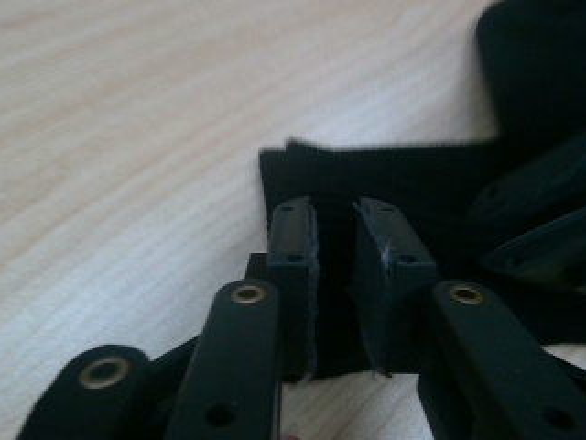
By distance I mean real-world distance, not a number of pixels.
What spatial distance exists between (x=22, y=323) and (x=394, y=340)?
4.30 inches

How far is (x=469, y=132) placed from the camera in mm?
150

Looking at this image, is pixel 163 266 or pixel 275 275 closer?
pixel 275 275

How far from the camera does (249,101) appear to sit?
0.512 feet

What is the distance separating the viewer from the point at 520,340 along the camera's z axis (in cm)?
5.6

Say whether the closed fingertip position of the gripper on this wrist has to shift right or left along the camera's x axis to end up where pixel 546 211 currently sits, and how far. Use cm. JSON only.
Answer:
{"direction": "right", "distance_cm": 4.7}

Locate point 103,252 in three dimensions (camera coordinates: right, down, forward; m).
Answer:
(-0.061, 0.010, 0.128)

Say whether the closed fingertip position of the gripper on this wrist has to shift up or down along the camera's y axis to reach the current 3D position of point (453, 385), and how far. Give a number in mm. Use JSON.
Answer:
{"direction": "down", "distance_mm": 18}

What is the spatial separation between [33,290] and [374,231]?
107 mm

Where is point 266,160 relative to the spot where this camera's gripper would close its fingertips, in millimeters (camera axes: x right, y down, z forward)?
(-20, -28, 23)

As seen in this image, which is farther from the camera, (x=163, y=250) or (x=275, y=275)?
(x=163, y=250)

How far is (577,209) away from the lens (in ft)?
0.277

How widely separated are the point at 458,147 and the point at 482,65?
5.7cm

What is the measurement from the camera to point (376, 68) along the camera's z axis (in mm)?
164

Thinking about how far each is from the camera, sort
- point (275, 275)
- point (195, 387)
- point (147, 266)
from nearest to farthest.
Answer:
point (195, 387)
point (275, 275)
point (147, 266)

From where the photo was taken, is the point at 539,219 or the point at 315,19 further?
the point at 315,19

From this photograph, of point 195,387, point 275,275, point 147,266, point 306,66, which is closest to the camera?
point 195,387

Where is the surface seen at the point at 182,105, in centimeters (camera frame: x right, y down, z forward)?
(-4.3, -4.5, 15.5)

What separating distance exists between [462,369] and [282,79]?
0.135m

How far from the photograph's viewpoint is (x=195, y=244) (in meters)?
0.129

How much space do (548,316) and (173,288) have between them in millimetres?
104

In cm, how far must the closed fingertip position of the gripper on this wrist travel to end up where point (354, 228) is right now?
1.1

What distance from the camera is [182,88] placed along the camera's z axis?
0.521ft

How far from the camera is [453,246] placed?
0.338 ft

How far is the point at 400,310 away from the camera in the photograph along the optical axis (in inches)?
2.85

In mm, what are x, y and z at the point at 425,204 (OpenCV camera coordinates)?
(39, -5, 116)

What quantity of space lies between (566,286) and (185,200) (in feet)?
0.368
